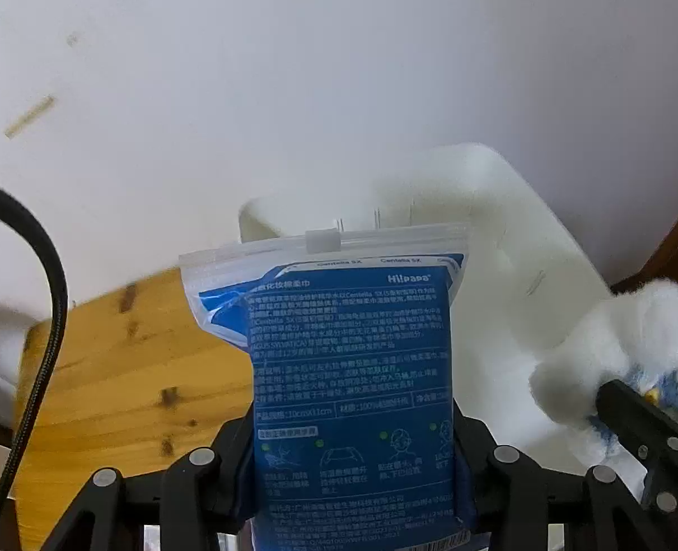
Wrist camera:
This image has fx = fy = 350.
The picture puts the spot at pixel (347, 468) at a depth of 3 inches.
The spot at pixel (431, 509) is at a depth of 3 inches.
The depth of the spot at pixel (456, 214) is 14 inches.
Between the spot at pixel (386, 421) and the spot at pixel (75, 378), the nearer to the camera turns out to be the spot at pixel (386, 421).
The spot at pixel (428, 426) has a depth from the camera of 3 inches.
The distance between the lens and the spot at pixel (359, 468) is 3 inches.
